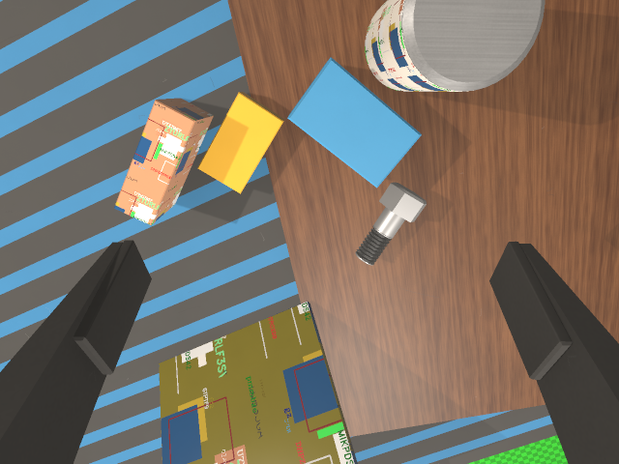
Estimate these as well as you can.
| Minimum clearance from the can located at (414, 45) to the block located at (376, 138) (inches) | 0.5 |
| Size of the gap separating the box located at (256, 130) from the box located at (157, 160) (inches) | 0.3 |
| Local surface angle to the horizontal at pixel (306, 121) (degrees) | 0 |
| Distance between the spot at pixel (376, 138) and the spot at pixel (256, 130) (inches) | 3.5 |
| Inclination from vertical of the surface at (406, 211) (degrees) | 90 |
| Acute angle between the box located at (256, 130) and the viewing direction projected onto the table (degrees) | 35 |
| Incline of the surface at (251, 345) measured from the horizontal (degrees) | 54 |
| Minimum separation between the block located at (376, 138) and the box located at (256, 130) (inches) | 0.2 |
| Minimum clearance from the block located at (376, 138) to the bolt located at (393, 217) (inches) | 0.6 |
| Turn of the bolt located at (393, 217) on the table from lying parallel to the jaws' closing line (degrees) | 60 |
